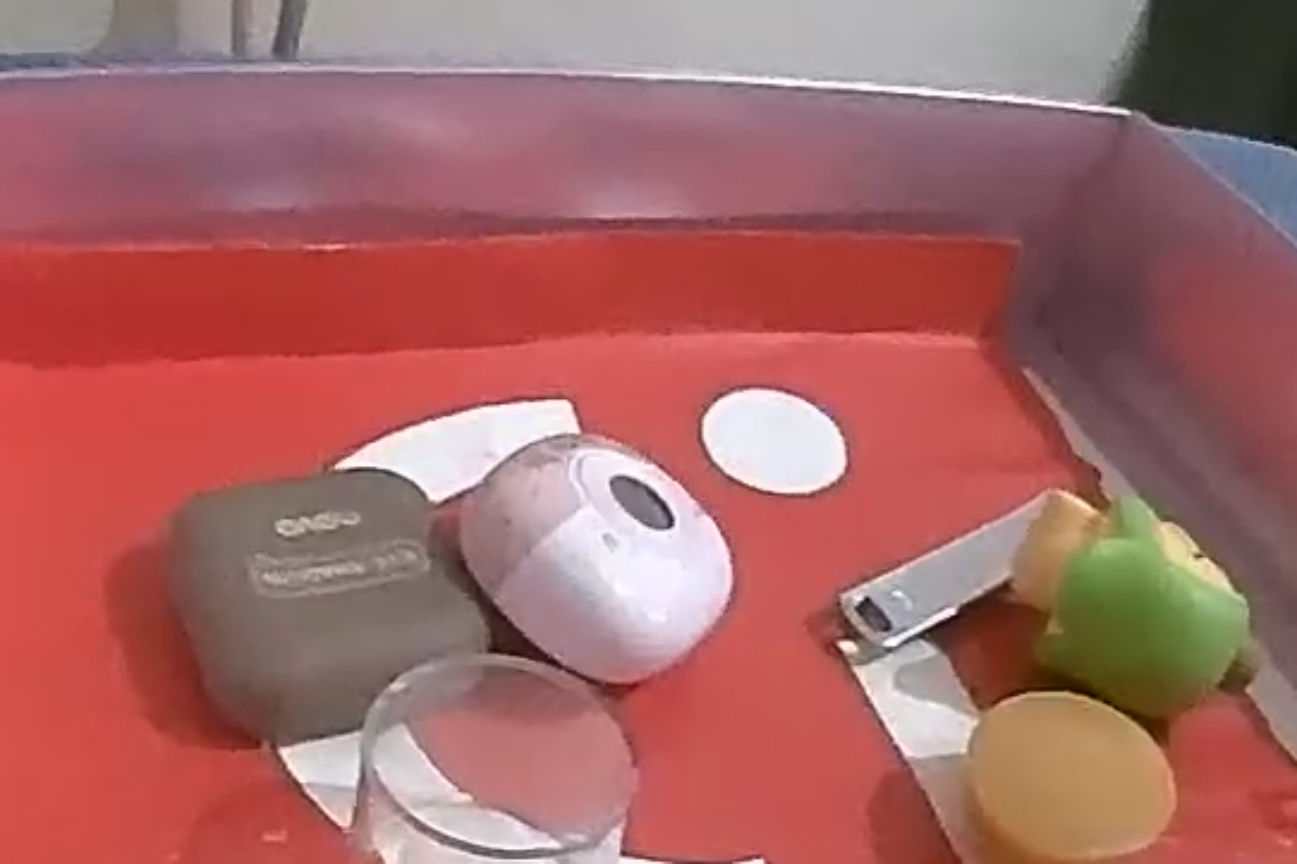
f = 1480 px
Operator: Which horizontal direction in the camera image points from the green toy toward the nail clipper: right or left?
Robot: Left.
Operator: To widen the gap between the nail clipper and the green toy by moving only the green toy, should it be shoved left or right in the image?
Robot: Right.
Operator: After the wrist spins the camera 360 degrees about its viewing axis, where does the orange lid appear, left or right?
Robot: Right.
